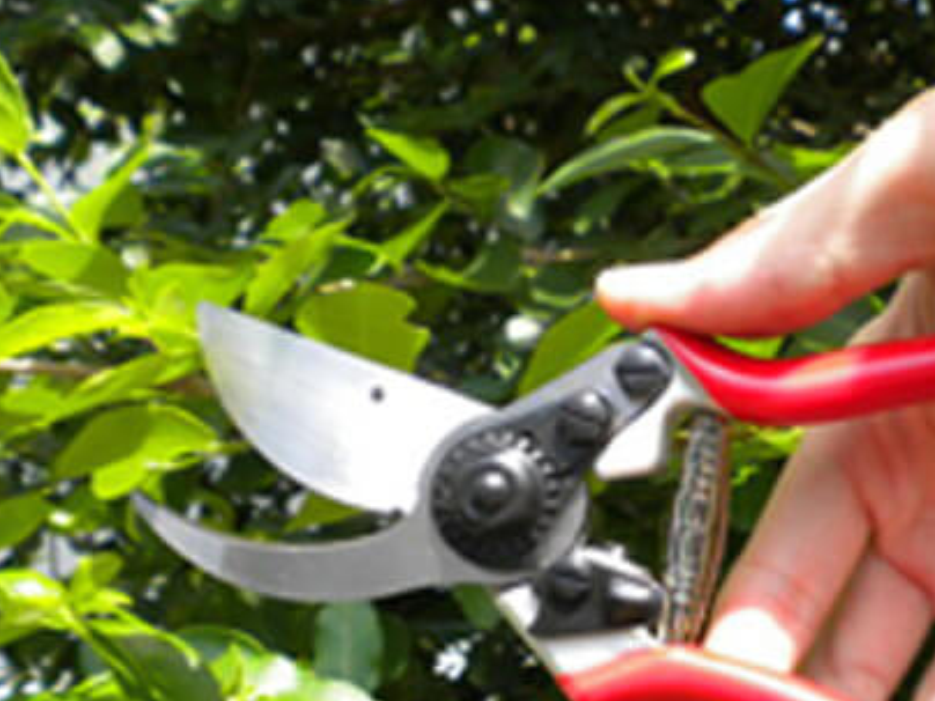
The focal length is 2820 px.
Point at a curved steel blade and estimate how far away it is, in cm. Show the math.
Location: (345, 558)
Endpoints: (137, 512), (558, 558)
Apparent size = √((558 − 137)² + (558 − 512)²) = 424 px
Physical size ≈ 7.5 cm
Distance = focal length × physical size ÷ apparent size = 2820 × 7.5 ÷ 424 = 49.9 cm
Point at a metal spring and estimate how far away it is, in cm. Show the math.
Location: (697, 526)
Endpoints: (681, 639), (711, 412)
Apparent size = √((711 − 681)² + (639 − 412)²) = 229 px
Physical size ≈ 4.0 cm
Distance = focal length × physical size ÷ apparent size = 2820 × 4.0 ÷ 229 = 49.3 cm
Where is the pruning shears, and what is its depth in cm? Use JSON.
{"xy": [646, 621], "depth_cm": 49.5}
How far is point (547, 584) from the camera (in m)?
0.498
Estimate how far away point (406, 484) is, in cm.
50.0
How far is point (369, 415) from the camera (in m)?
0.497
